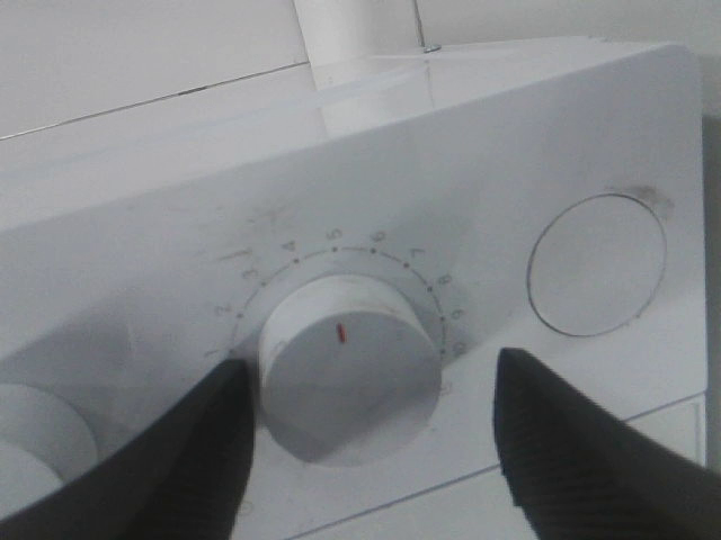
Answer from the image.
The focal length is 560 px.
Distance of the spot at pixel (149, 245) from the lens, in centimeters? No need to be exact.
It's roughly 11 cm from the lens.
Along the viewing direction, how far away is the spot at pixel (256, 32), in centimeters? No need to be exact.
Around 80 cm.
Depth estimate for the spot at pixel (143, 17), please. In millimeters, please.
It's roughly 629 mm from the lens.
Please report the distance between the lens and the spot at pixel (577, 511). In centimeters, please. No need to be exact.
The camera is 7 cm from the spot at pixel (577, 511).
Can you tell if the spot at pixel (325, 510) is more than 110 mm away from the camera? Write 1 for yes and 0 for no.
1
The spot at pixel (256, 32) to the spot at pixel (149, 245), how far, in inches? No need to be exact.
It's about 30 in.
